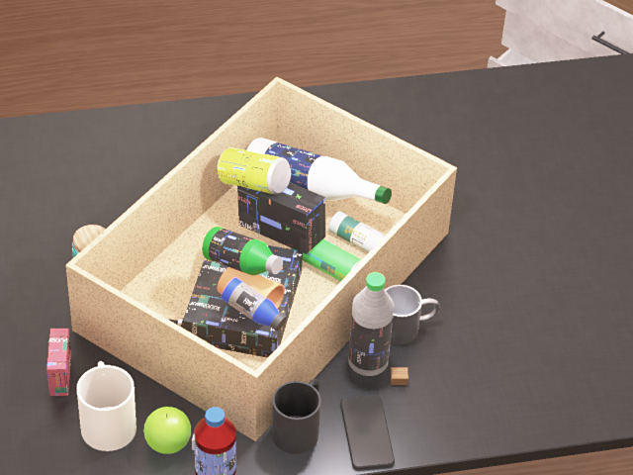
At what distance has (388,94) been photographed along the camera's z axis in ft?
11.486

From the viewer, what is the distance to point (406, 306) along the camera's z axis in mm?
3082

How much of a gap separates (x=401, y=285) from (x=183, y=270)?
40.3 cm

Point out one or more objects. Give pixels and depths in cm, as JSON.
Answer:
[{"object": "bottle", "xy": [239, 252], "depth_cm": 293.3}]

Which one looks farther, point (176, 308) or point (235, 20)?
point (235, 20)

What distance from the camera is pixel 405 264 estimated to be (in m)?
3.123

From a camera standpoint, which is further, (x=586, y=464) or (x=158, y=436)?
(x=586, y=464)

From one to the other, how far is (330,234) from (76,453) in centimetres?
66.1

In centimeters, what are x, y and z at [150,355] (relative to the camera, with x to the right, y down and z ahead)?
(-28.0, 19.9, 293.7)

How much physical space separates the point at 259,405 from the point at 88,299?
0.356 meters

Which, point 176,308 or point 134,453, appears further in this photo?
point 176,308

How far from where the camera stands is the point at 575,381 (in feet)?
9.883

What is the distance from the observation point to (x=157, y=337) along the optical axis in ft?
9.474

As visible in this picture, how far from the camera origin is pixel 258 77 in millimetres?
4730

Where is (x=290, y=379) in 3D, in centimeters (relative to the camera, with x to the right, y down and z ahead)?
(-4.4, 23.7, 290.4)

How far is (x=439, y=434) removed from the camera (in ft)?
9.590

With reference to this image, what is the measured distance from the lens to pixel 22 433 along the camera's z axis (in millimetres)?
2893

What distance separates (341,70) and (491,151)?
1421 mm
